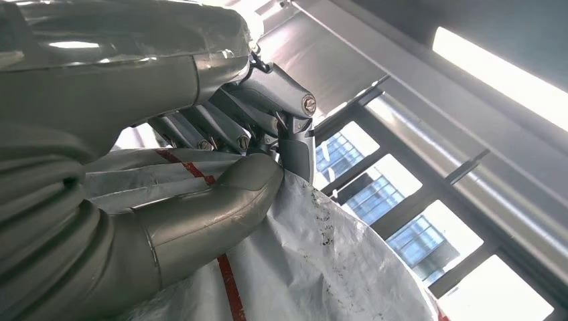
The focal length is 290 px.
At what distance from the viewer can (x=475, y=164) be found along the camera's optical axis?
252.5 centimetres

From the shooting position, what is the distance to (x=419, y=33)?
2.87 m

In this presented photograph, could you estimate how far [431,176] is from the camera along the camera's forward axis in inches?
102.24

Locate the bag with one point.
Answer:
(315, 261)

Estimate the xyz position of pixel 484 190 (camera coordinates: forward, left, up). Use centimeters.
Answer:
(247.1, -172.5, -24.3)

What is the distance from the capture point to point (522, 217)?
230.0 cm

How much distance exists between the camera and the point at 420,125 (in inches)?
111.92

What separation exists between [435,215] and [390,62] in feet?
5.10

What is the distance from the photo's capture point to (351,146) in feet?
9.77

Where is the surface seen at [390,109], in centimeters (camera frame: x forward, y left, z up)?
(301.5, -109.9, 55.6)

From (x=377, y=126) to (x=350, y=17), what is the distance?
135.8cm

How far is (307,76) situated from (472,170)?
1892 mm

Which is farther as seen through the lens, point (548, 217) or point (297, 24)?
point (297, 24)

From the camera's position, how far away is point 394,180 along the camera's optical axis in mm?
2715

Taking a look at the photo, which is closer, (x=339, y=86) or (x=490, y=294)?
(x=490, y=294)

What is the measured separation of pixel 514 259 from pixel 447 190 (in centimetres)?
68.4

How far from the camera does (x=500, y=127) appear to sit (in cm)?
237.9
